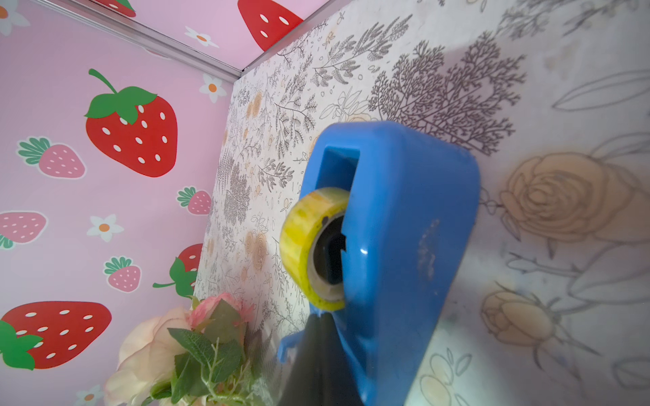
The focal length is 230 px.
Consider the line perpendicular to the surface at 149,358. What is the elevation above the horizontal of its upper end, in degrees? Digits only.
6

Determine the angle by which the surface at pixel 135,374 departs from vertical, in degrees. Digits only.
18

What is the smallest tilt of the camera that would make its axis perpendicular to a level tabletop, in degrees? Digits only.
54

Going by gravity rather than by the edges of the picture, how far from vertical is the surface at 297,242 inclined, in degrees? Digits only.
79

